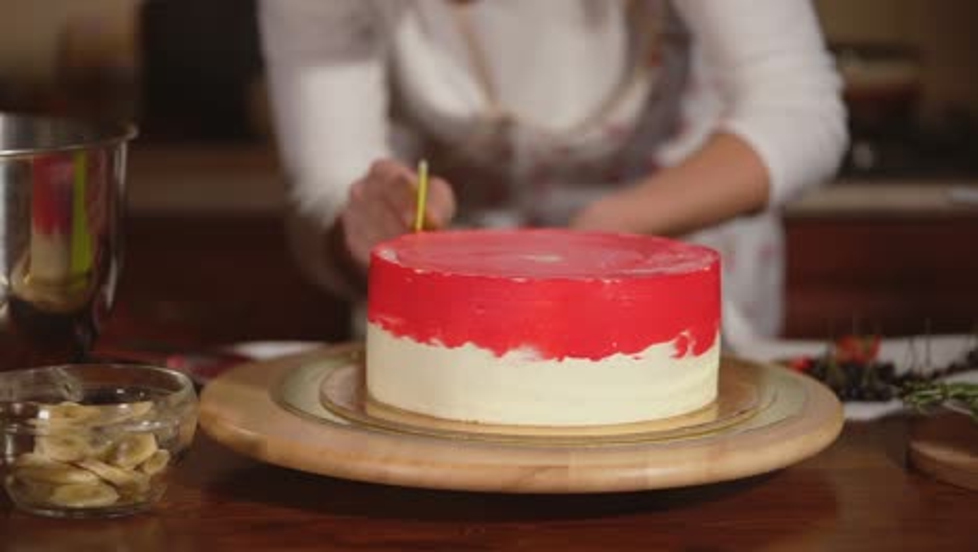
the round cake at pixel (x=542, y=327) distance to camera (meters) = 1.537
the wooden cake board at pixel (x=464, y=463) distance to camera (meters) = 1.460
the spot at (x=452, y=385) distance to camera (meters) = 1.560
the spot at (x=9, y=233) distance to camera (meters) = 1.590
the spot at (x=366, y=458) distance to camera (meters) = 1.474
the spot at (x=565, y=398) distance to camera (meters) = 1.544
